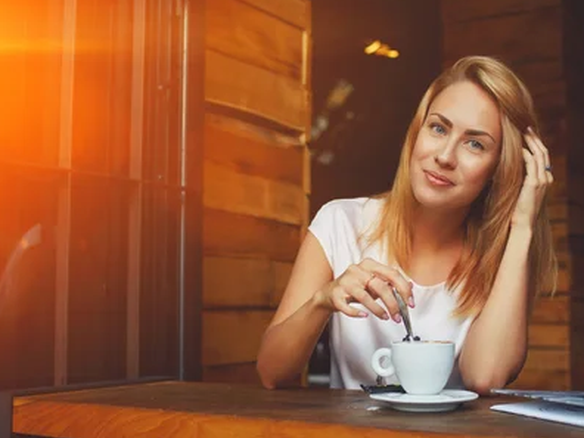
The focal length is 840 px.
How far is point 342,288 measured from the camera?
1.43 meters

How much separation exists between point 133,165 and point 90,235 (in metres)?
0.20

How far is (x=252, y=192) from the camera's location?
2330 millimetres

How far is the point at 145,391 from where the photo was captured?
1570 mm

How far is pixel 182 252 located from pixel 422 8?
3.61 m

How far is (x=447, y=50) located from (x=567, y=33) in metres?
0.62

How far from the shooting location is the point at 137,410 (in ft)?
4.24

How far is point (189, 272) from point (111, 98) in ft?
1.51

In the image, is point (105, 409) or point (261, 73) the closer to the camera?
point (105, 409)

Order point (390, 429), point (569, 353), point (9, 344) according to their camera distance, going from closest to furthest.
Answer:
point (390, 429) → point (9, 344) → point (569, 353)

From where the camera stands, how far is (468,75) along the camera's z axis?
1.99m

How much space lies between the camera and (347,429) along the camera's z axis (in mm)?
1069

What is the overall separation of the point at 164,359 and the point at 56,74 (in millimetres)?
718

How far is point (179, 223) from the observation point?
2097 mm

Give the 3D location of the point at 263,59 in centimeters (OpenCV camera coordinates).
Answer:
(-8, -45, 239)

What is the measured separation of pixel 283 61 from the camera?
2481 mm

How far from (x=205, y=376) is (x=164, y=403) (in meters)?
0.81

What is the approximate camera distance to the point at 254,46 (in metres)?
2.36

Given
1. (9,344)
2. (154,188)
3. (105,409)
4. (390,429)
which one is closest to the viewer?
(390,429)

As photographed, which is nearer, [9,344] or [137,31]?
[9,344]

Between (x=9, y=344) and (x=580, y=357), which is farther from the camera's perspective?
(x=580, y=357)

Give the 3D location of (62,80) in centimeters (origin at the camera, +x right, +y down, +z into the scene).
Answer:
(-51, -31, 188)

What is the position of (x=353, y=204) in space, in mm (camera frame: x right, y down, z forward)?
(157, -38, 2132)
